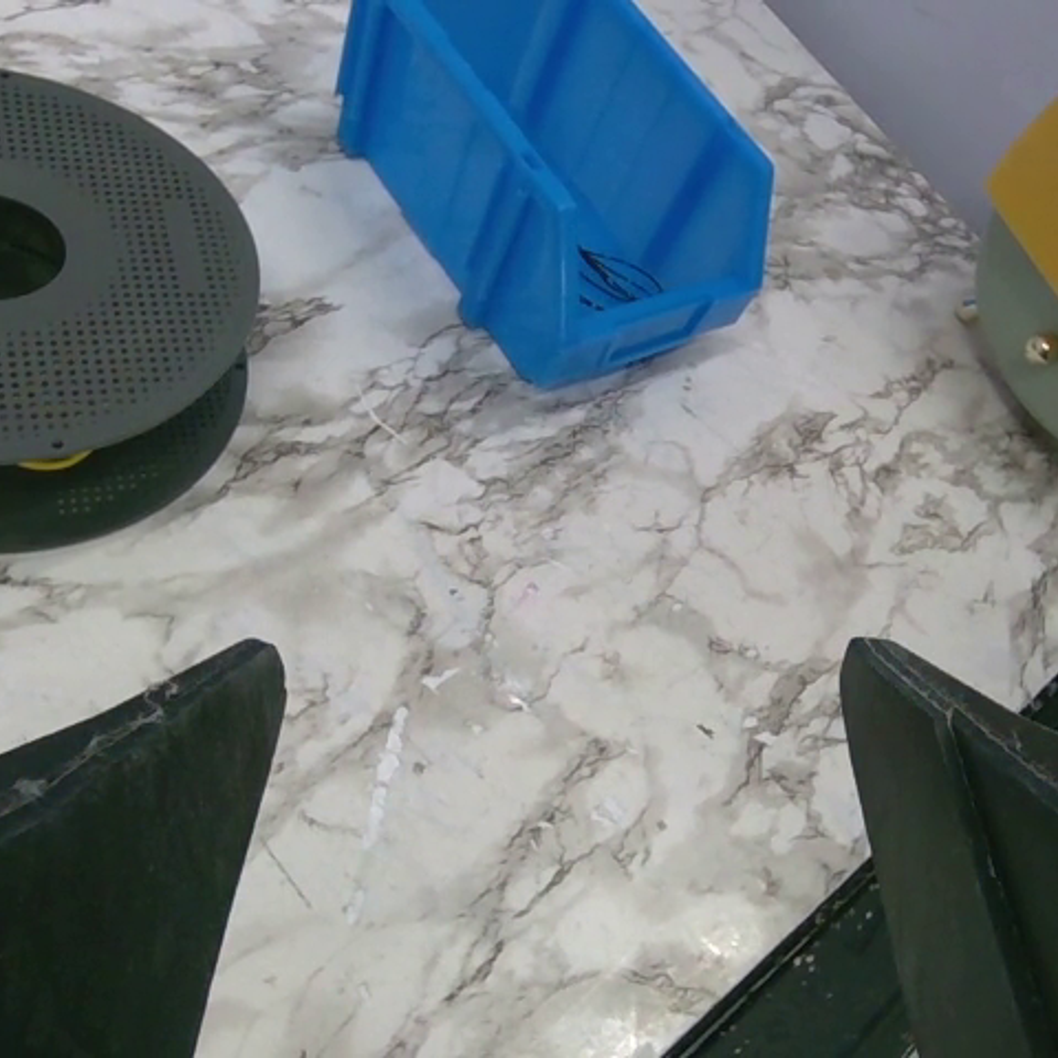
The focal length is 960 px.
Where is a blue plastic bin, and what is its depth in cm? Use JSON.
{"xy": [627, 155], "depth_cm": 57.6}
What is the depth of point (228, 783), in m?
0.125
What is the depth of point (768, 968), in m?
0.407
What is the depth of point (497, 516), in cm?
46.7
